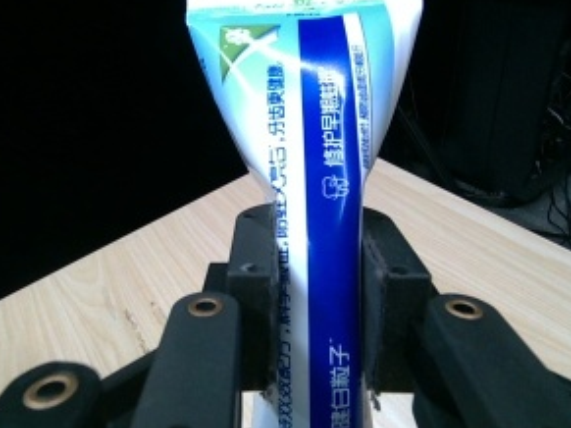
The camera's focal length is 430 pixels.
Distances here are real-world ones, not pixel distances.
Point (x=560, y=179) and point (x=309, y=77) sit about 153.2 centimeters from each other.
Looking through the camera, point (x=228, y=338) is about 6.0 centimeters away.
For point (x=309, y=77) versus point (x=536, y=222), closer to the camera is point (x=309, y=77).
Of point (x=358, y=407) and point (x=99, y=338), the one nearer the lens is point (x=358, y=407).
Point (x=560, y=179) has a depth from the camera of 135.6 centimeters.
In camera coordinates, point (x=379, y=38) has a depth of 8.6 centimeters.
